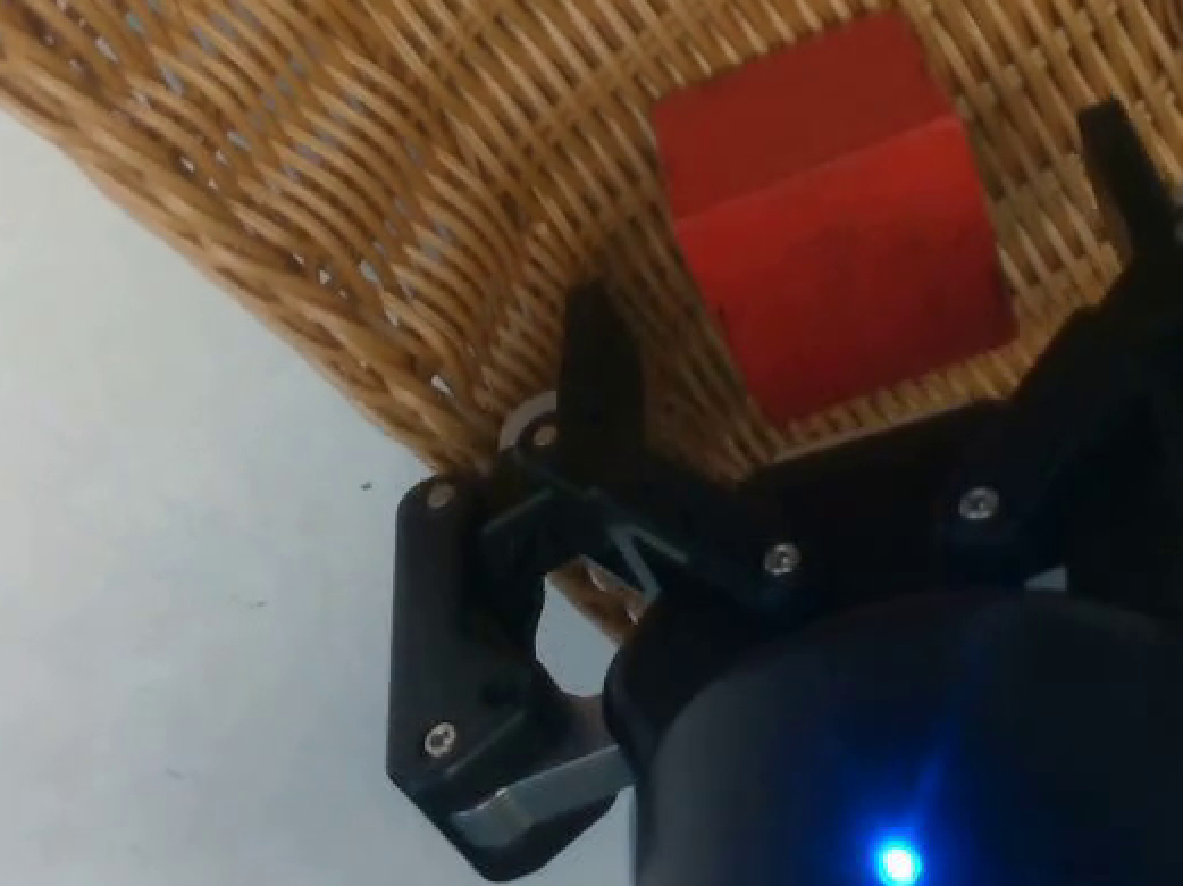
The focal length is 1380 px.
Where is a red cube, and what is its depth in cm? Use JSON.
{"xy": [834, 230], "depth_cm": 23.3}
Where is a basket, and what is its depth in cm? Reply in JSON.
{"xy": [364, 71], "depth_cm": 26.0}
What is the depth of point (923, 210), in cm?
23.2
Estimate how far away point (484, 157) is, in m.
0.276
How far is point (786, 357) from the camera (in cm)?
24.7
